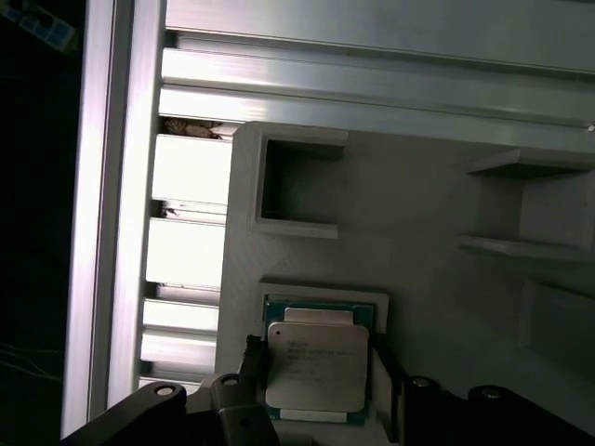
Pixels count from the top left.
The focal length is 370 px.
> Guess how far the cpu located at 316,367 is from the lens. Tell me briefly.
Maybe 15.3 cm.
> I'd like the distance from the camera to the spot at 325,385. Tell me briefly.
15.4 cm from the camera.
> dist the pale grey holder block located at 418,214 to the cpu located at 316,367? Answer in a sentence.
That's roughly 8.1 cm.
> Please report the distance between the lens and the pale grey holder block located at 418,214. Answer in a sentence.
It's 16.8 cm away.
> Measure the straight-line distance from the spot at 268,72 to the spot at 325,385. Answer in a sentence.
It's about 14.2 cm.
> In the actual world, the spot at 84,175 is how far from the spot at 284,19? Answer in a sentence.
My estimate is 11.9 cm.
